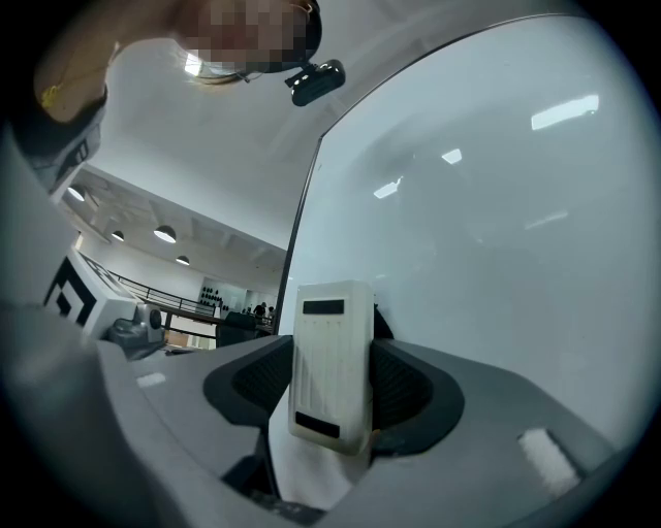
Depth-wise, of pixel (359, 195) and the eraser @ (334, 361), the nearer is the eraser @ (334, 361).
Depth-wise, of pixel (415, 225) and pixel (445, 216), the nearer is pixel (445, 216).
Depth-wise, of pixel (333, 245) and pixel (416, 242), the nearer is pixel (416, 242).
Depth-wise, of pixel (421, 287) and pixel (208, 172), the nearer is pixel (421, 287).
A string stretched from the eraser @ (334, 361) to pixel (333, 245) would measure 191 millimetres.
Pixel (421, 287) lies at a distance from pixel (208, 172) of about 2927 millimetres.
